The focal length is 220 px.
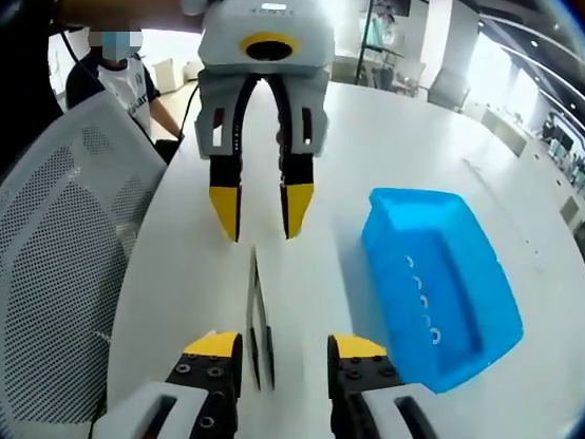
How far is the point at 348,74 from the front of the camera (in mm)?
1968

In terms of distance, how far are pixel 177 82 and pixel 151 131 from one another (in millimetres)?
3480

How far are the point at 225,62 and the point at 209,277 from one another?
0.528 feet

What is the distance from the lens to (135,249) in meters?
0.187

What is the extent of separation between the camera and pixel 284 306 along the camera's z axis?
164 millimetres

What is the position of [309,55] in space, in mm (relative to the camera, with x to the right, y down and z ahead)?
(10, -92, 100)

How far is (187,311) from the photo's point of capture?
153 millimetres

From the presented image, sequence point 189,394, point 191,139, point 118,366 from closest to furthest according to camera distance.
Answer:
point 189,394
point 118,366
point 191,139

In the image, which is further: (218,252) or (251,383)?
(218,252)

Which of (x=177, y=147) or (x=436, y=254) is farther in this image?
(x=177, y=147)

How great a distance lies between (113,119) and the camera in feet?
0.637

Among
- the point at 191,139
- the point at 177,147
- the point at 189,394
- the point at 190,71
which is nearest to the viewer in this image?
the point at 189,394

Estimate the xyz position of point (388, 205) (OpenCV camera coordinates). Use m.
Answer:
(0.086, -0.014, 0.188)

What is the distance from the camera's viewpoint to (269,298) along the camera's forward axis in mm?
168

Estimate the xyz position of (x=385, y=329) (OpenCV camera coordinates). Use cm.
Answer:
(7.5, 8.7, 15.2)

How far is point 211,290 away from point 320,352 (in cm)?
9.9

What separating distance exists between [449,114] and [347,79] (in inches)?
69.04

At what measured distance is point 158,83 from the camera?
2.801 metres

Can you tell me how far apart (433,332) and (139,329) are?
247 millimetres

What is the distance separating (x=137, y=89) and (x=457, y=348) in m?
0.990

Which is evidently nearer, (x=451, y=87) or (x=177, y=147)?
(x=177, y=147)

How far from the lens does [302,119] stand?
0.144m

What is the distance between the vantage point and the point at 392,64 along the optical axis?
5.775 ft
